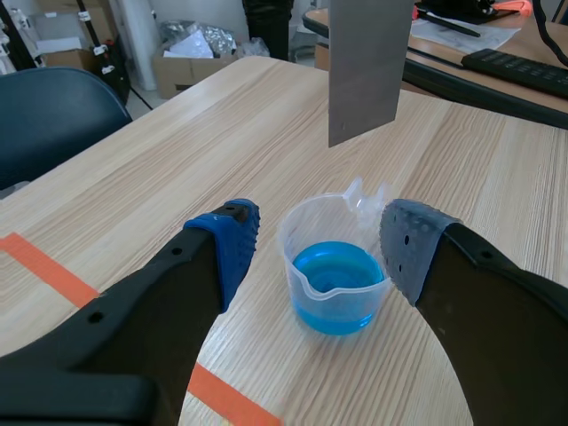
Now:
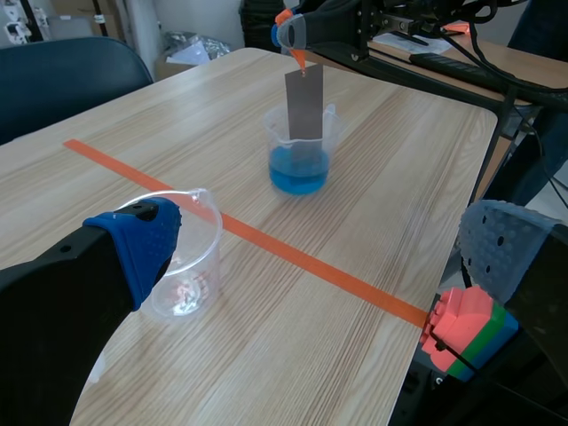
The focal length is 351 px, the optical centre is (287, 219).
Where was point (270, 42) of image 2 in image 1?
[276, 25]
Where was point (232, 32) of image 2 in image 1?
[234, 16]
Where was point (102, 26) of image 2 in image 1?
[88, 23]
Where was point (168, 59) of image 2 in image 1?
[165, 54]
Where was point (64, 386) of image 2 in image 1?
on the gripper
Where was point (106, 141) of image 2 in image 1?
[58, 234]
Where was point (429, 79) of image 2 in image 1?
[494, 93]
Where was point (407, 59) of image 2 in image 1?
[459, 62]
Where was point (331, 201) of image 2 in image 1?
[389, 339]
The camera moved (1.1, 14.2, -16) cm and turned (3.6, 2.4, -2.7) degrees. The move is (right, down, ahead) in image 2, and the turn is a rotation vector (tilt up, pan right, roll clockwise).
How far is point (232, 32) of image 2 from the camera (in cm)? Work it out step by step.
Match in image 1: (234, 16)
Lens distortion: small
Without the rotation = (234, 16) rotated by (-3.6, -2.4, 2.7) degrees = (230, 41)
Shift in y = 41 - 32 = 9 px, too small to triangulate
Estimated depth ≈ 238.6 cm
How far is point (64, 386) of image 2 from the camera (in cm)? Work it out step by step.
Match in image 1: it moves with the camera, so can't triangulate
Estimated depth ≈ 7.0 cm
